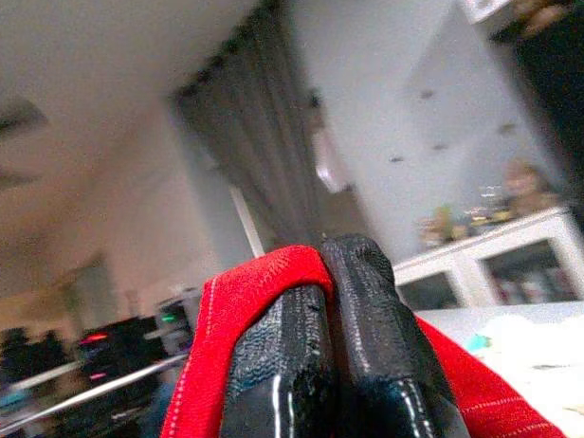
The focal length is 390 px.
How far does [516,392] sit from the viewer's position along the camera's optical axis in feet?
0.281

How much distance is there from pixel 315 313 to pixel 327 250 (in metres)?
0.023

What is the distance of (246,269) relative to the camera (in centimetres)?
7.7

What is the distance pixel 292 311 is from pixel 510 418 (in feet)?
0.175

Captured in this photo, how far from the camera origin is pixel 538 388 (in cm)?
46.6

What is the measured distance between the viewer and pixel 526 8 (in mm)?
1065

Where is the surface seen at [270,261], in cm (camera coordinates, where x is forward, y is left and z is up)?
(7.6, 0.4, -0.8)

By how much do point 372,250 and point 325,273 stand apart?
0.047 feet

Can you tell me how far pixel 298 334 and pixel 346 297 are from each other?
0.013m

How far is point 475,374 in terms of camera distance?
0.083 m

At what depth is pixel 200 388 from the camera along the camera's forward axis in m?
0.063

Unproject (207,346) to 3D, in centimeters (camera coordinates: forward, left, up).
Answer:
(6.6, 1.5, -2.2)

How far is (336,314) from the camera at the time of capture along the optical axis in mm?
69

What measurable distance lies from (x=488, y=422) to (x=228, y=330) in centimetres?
5.6

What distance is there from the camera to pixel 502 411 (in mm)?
79

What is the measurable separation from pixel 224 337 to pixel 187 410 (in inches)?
0.51

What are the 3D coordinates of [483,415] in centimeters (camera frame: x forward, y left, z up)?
(7.8, -3.9, -4.0)

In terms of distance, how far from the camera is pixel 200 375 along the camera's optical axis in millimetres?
63
